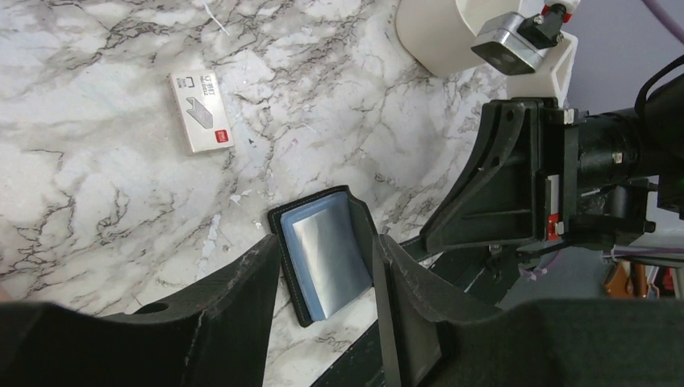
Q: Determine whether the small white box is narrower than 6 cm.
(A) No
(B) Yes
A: (B)
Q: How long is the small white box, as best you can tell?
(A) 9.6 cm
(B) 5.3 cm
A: (B)
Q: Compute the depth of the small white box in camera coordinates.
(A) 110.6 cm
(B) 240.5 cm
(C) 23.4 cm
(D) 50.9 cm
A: (C)
